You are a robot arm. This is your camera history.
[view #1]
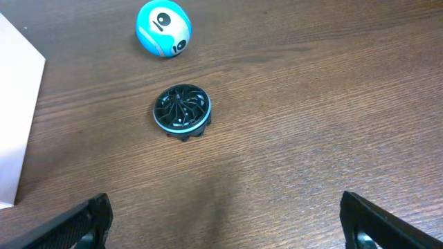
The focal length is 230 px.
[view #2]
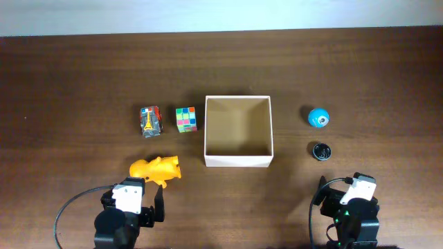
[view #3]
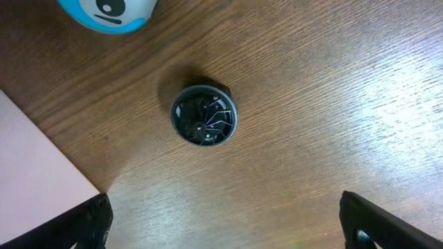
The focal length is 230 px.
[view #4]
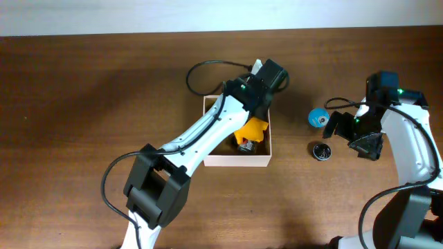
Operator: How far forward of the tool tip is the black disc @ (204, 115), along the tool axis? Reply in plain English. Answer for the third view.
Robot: Roughly 8.5 centimetres.
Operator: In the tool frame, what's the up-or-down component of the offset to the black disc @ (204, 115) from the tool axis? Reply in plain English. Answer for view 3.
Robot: 0.6 centimetres up relative to the gripper axis.
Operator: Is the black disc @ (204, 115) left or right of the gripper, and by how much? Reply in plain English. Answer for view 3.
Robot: Just about 1.2 centimetres to the left.
